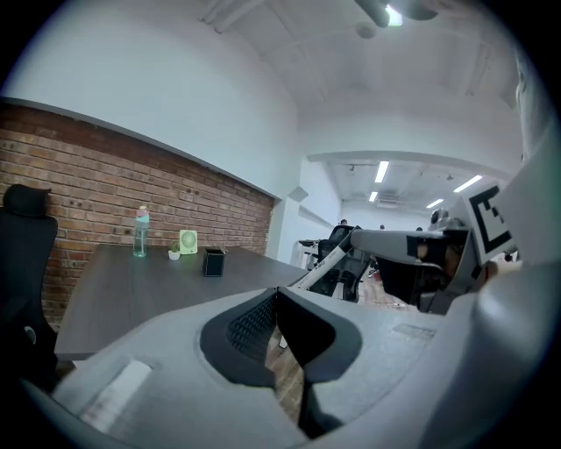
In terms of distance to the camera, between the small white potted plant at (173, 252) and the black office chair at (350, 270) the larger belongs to the black office chair.
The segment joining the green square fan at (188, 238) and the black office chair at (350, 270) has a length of 1367 mm.
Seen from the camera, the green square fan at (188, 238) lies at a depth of 808 mm.
